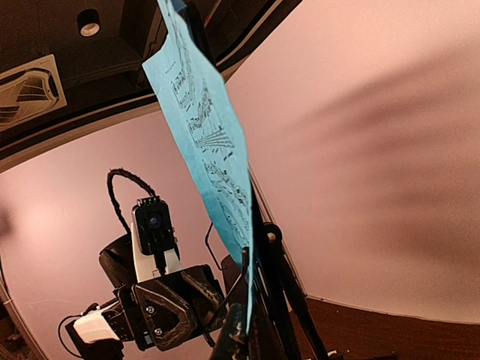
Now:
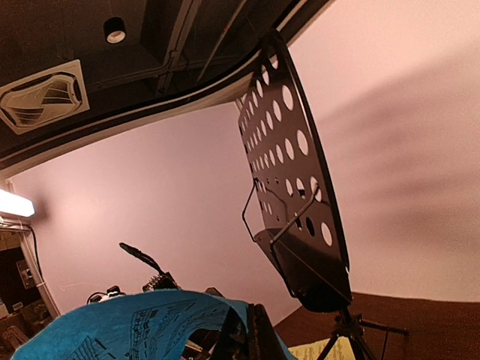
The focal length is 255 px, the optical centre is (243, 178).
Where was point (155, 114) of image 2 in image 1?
[135, 108]
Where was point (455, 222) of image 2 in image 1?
[455, 239]
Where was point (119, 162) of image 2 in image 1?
[82, 168]
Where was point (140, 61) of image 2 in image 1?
[119, 54]
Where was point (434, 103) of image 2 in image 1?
[438, 103]
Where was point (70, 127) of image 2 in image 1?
[48, 124]
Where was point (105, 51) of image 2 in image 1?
[80, 45]
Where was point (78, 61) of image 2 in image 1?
[52, 55]
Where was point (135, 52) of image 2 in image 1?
[114, 44]
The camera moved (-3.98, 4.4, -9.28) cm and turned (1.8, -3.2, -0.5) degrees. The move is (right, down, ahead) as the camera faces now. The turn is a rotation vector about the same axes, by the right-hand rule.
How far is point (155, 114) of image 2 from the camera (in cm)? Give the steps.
In image 1: (135, 108)
Lens distortion: too large to triangulate
Estimated depth ≈ 319.7 cm
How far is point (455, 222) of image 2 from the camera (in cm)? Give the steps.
In image 1: (455, 239)
Lens distortion: too large to triangulate
Estimated depth ≈ 48.8 cm
